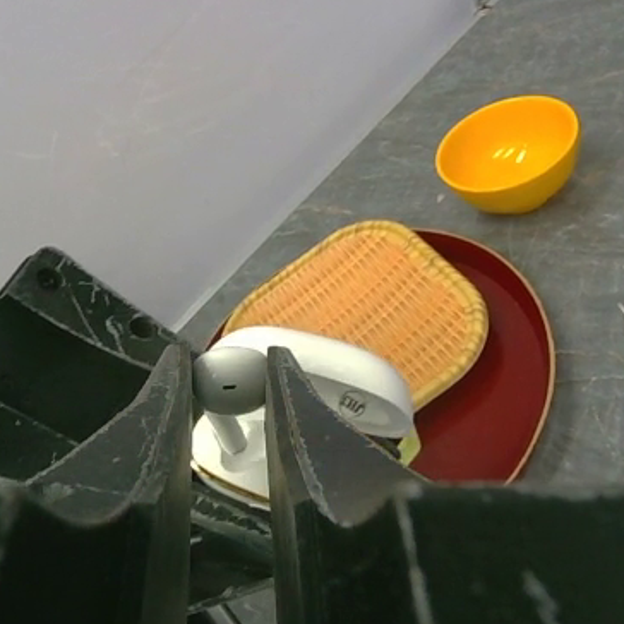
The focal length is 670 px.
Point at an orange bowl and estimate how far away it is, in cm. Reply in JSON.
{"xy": [506, 158], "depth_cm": 56.9}
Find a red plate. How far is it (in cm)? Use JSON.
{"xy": [479, 431], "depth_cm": 44.7}
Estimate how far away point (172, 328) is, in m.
0.744
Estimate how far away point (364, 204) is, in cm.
67.0
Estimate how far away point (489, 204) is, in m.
0.531
